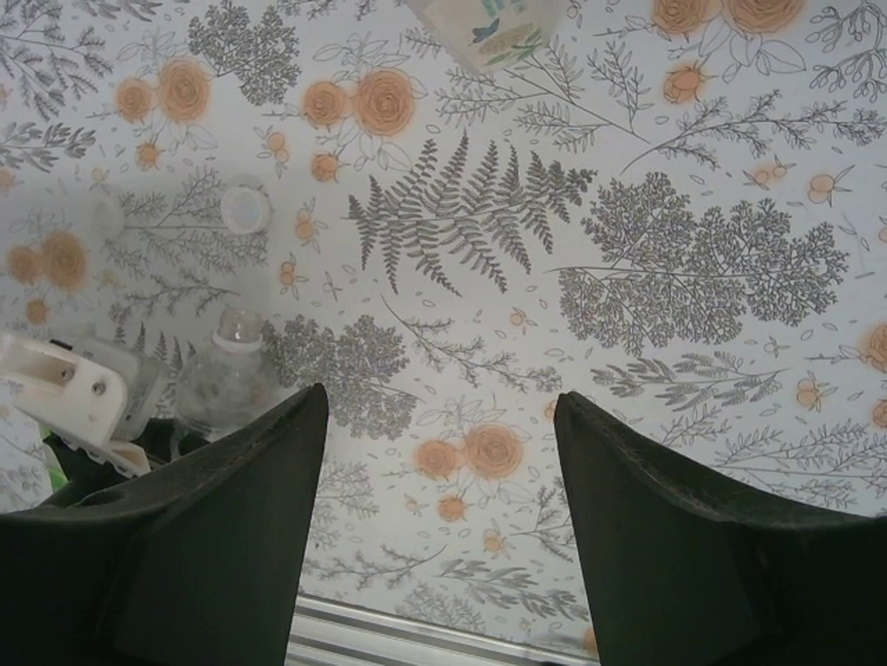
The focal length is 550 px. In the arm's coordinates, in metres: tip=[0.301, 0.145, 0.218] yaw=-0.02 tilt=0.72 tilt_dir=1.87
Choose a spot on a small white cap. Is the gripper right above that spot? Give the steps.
Small white cap: pixel (246, 207)
Where the gripper would land: (531, 302)
Error right in the image ≈ -0.193 m
Error up in the image ≈ 0.059 m
Image right, in the arm's axes = (cos(yaw), sin(yaw)) = (cos(-0.02), sin(-0.02)) = (1.000, -0.020)
Image up, in the arm's axes = (-sin(yaw), cos(yaw)) = (0.020, 1.000)
Move = error right * image right + error up * image up = -0.193 * (1.000, -0.020) + 0.059 * (0.020, 1.000) = (-0.192, 0.063) m
Target = tip + move = (0.301, 0.145) + (-0.192, 0.063) = (0.109, 0.208) m
Length of the move = sqrt((-0.192)^2 + 0.063^2) = 0.202 m
Lined up (within 0.02 m)? 0.202 >= 0.02, so no
